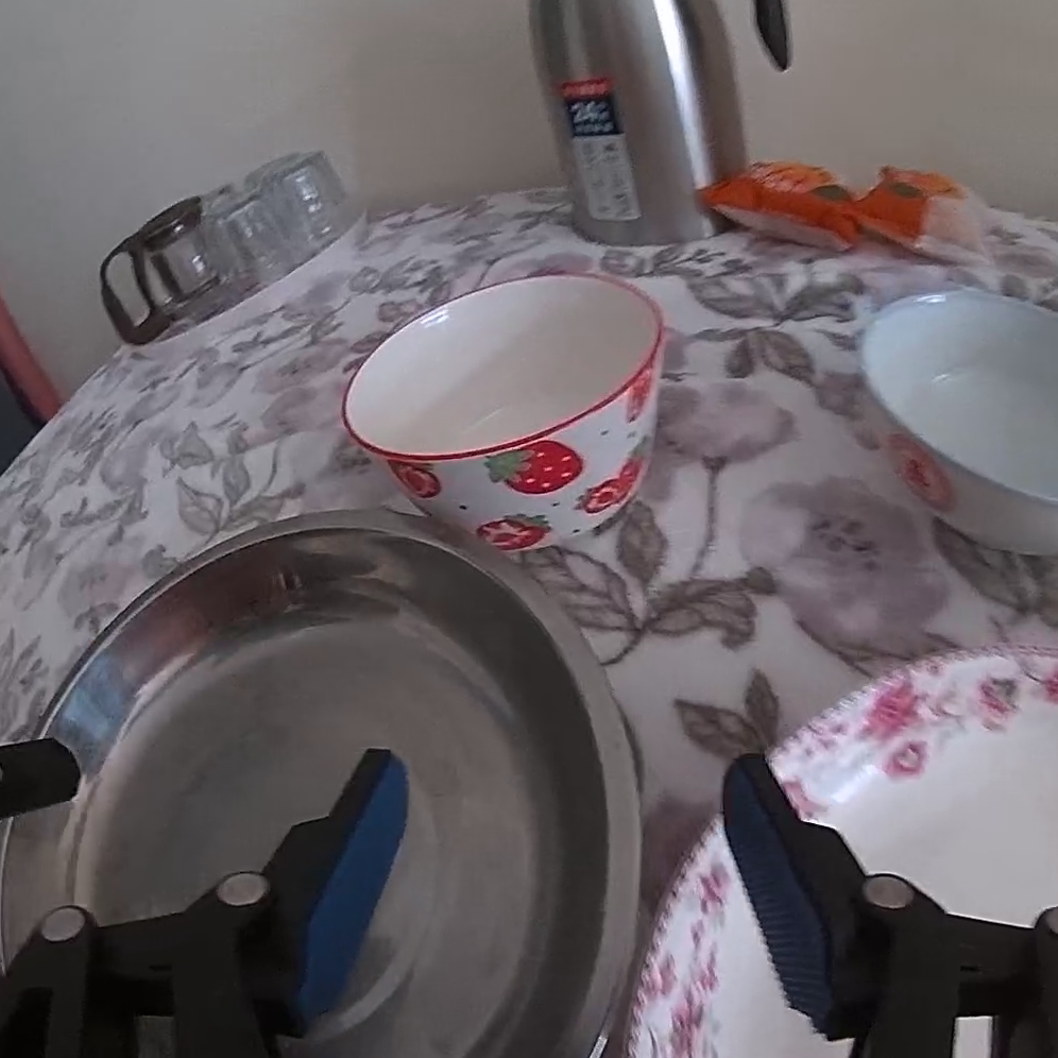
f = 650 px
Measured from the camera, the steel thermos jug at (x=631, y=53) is 27.8 centimetres away.
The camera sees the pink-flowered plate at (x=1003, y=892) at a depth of 12.0 centimetres.
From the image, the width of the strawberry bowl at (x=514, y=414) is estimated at 8.8 centimetres.
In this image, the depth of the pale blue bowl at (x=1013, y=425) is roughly 18.8 centimetres.
